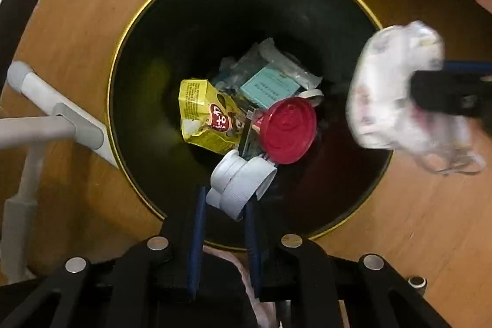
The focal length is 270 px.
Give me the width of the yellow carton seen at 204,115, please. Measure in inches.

Something like 3.5 in.

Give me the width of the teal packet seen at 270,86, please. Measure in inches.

Something like 2.3 in.

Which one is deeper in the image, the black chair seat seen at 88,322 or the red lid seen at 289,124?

The red lid is further away.

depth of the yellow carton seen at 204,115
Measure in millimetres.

Estimated at 335 mm.

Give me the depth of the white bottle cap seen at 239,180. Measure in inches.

It's about 5.2 in away.

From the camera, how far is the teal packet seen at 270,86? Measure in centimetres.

About 35.0 cm from the camera.

